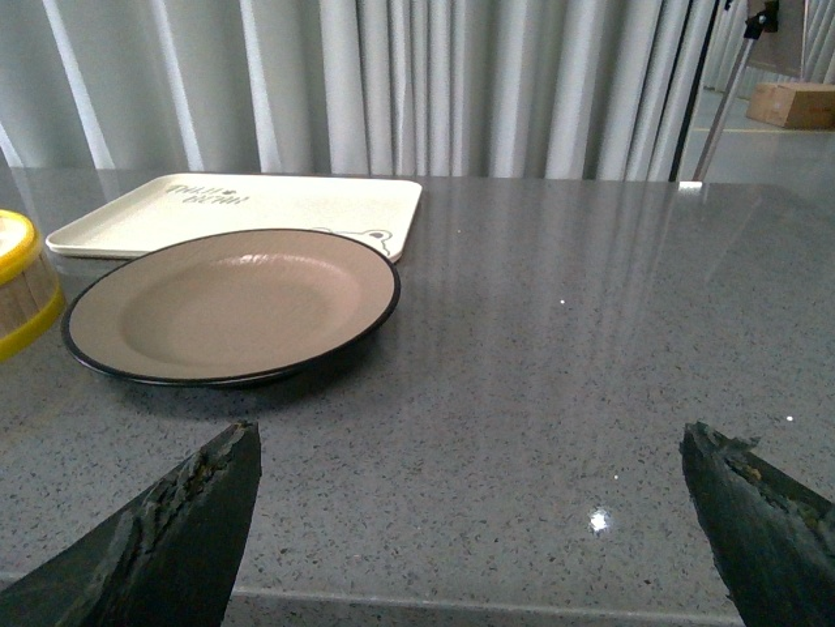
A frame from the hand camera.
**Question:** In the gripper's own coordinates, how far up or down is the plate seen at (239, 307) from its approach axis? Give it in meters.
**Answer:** Move 0.125m down.

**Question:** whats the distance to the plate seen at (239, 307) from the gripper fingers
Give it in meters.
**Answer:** Distance is 0.341m.

